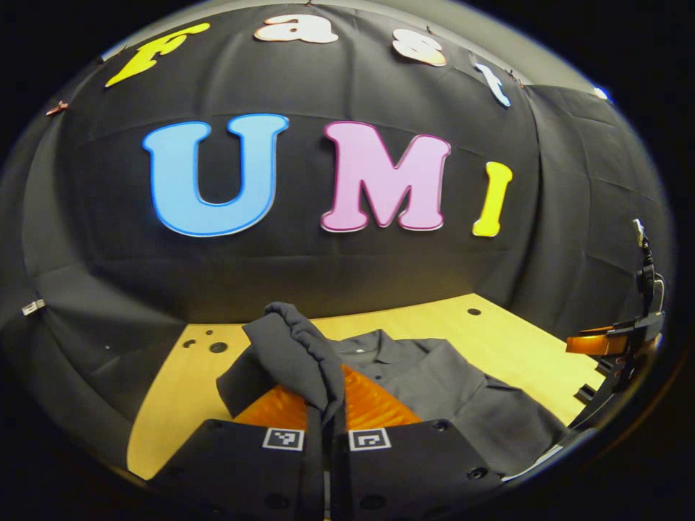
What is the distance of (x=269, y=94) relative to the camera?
0.374 metres

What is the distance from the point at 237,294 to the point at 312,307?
0.737ft

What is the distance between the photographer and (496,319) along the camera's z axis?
68.1 cm

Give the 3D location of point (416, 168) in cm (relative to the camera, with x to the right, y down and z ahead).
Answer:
(18.7, -27.7, 55.4)

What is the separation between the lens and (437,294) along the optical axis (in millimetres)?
787

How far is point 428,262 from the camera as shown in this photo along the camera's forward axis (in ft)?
2.305

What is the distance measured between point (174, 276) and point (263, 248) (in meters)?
0.263

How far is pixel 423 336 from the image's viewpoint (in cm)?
61.6

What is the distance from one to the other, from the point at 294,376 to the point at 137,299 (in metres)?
0.683

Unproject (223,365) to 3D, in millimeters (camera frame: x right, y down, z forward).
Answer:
(-299, 294, 454)

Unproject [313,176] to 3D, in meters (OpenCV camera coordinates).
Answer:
(-0.075, -0.218, 0.491)

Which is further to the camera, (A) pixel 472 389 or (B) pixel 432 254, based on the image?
(B) pixel 432 254

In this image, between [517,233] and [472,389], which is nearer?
[472,389]

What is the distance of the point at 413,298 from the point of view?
2.486 ft

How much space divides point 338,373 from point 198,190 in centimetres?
50.0

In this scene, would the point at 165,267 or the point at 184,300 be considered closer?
the point at 165,267

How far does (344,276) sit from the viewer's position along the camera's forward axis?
0.644 m

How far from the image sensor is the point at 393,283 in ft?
2.312

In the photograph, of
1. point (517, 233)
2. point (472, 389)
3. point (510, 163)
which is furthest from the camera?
point (517, 233)

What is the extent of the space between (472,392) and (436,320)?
14.55 inches

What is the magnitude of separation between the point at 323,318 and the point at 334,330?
0.245ft

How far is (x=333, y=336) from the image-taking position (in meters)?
0.621

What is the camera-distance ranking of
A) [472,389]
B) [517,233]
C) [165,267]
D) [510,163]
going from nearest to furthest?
[472,389] → [165,267] → [510,163] → [517,233]
